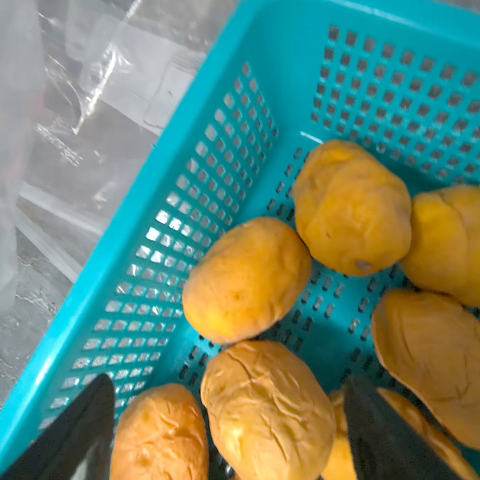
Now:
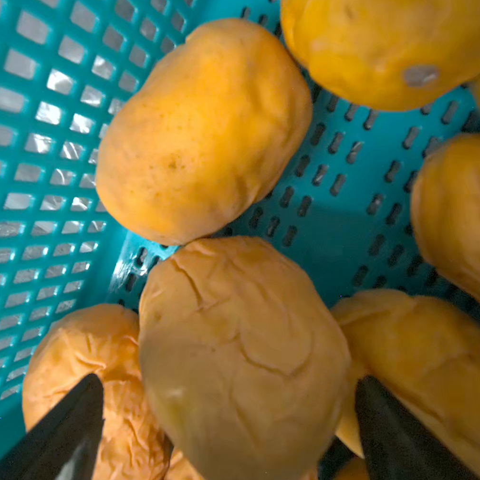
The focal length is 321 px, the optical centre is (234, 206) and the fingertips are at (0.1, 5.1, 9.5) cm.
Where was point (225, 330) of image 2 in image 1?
[265, 394]
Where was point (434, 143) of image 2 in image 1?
[387, 289]
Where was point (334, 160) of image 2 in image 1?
[326, 295]
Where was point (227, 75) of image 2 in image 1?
[269, 252]
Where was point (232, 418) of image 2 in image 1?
[272, 444]
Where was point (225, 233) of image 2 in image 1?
[258, 338]
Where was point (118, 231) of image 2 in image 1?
[181, 332]
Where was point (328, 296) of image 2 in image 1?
[323, 385]
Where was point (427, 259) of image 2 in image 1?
[383, 363]
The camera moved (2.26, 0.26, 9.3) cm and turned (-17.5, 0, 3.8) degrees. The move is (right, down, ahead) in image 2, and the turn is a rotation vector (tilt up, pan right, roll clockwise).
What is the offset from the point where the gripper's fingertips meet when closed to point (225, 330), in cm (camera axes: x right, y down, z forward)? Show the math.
Match in image 1: (265, 394)
Lens distortion: small, but non-square pixels can throw off triangulation
Estimated depth: about 8.9 cm
Right of the camera: about -0.3 cm
Down from the camera: about 3.2 cm
Offset = (right, down, depth) - fingertips = (-0.3, 3.2, 8.9) - (0.1, 5.1, 9.5) = (-0.4, -1.9, -0.6) cm
Between the fingers? no
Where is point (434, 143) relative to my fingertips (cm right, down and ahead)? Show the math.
Match in image 1: (387, 289)
Lens distortion: small
With the camera's turn undone = (387, 289) rotated by (17.5, 0, -3.8) degrees = (385, 179)
Parallax in x = 385 - 434 = -49 px
Pixels from centre = 385 - 234 = 151 px
Depth = (focal length * move right - pixels from centre * move ahead) / parallax = (321 * 2.26 - 151 * 9.3) / (-49) = (725.46 - 1404.3) / (-49) = -678.84 / (-49) = 13.9 cm
Right of the camera: about 8.7 cm
Down from the camera: about -2.5 cm
Offset = (right, down, depth) - fingertips = (8.7, -2.5, 13.9) - (0.1, 5.1, 9.5) = (8.6, -7.6, 4.4) cm
Between the fingers? no
